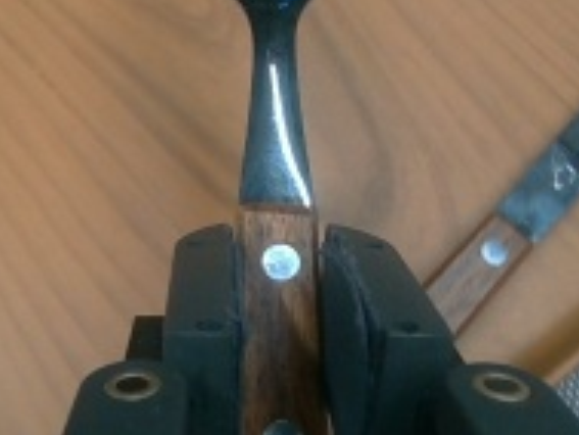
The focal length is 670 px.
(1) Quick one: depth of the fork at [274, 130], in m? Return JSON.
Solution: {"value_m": 0.110}
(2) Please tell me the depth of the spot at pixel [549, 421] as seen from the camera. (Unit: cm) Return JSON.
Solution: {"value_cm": 6.7}
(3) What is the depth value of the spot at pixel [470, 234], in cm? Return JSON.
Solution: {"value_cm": 17.2}
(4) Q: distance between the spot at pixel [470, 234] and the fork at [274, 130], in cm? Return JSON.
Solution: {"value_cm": 8.0}
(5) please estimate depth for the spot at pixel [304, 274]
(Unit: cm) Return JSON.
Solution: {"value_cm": 10.0}
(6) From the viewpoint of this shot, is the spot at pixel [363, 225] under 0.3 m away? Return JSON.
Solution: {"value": true}
